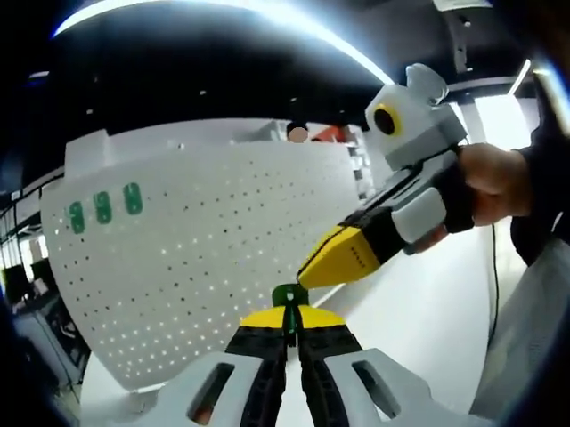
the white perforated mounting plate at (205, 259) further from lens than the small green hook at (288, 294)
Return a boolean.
true
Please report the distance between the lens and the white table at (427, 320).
The depth is 9.1 inches.
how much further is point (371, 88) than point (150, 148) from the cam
My estimate is 39.1 inches.
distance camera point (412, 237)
That's 3.3 inches.
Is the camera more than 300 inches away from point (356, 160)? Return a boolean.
false
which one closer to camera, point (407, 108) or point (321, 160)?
Point (407, 108), it seems.
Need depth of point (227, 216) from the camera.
11.4 inches, roughly.
